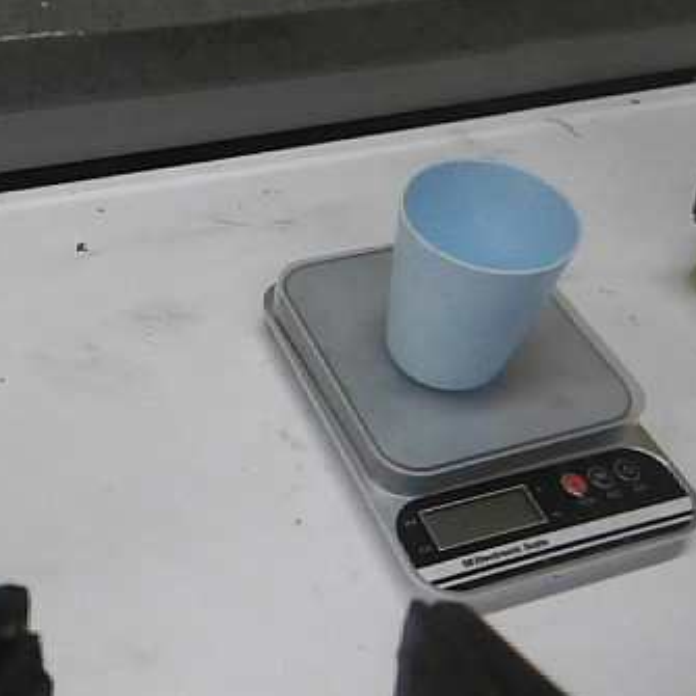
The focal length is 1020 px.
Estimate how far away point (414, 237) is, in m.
0.411
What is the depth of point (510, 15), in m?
0.639
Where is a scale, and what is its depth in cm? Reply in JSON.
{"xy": [491, 422], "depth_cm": 46.2}
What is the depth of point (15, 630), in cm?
10.7
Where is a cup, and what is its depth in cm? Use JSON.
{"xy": [474, 275], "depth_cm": 40.3}
